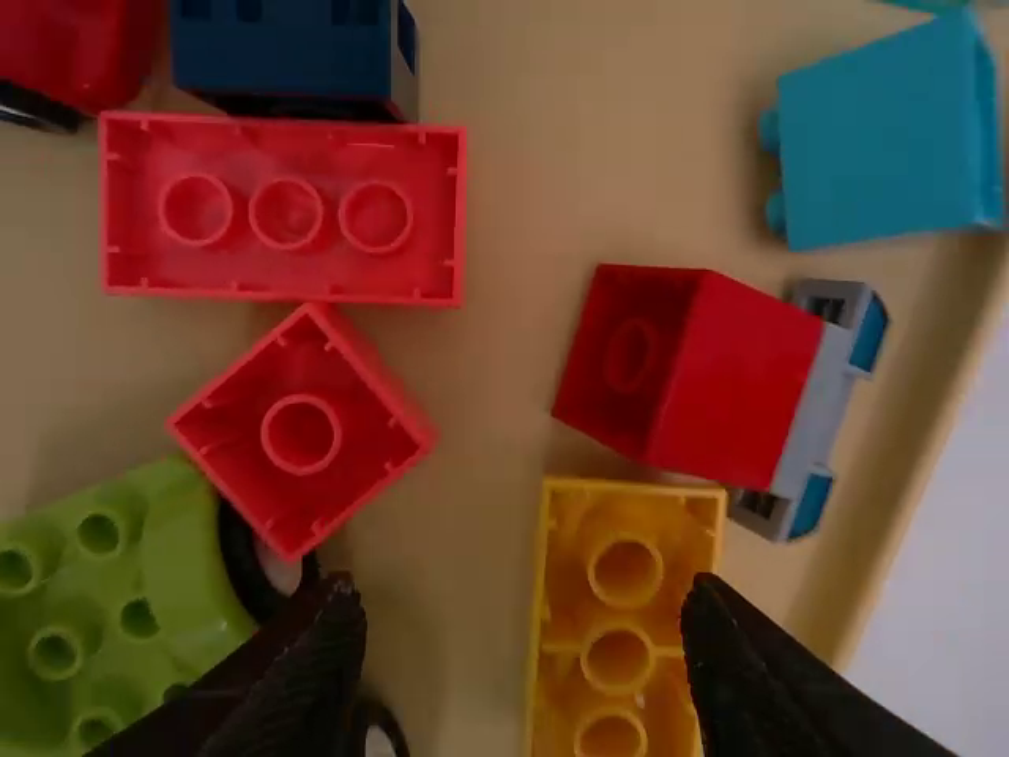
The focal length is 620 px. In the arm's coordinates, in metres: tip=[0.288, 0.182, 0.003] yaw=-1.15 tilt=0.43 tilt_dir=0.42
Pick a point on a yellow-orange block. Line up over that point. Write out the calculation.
Yellow-orange block: at (621, 551)
Going straight down, the gripper lands at: (521, 545)
Gap right in the picture ≈ 0.018 m
Gap up in the picture ≈ 0.004 m
Picture right, in the arm's axes = (cos(yaw), sin(yaw)) = (cos(-1.15), sin(-1.15)) = (0.408, -0.913)
Picture up, in the arm's axes = (-sin(yaw), cos(yaw)) = (0.913, 0.408)
Move = gap right × picture right + gap up × picture up = 0.018 × (0.408, -0.913) + 0.004 × (0.913, 0.408) = (0.011, -0.015) m
Target = tip + move = (0.288, 0.182) + (0.011, -0.015) = (0.299, 0.167) m
Length of the move = √(0.011² + (-0.015)²) = 0.019 m
Lined up before moving (within 0.02 m)? 0.019 < 0.02, so yes
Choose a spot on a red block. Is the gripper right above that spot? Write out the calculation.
Red block: at (229, 208)
Going straight down, the gripper lands at: (521, 545)
Gap right in the picture ≈ -0.050 m
Gap up in the picture ≈ 0.065 m
Picture right, in the arm's axes = (cos(yaw), sin(yaw)) = (cos(-1.15), sin(-1.15)) = (0.408, -0.913)
Picture up, in the arm's axes = (-sin(yaw), cos(yaw)) = (0.913, 0.408)
Move = gap right × picture right + gap up × picture up = -0.050 × (0.408, -0.913) + 0.065 × (0.913, 0.408) = (0.039, 0.072) m
Target = tip + move = (0.288, 0.182) + (0.039, 0.072) = (0.327, 0.254) m
Length of the move = √(0.039² + 0.072²) = 0.082 m
Lined up (within 0.02 m)? 0.082 ≥ 0.02, so no
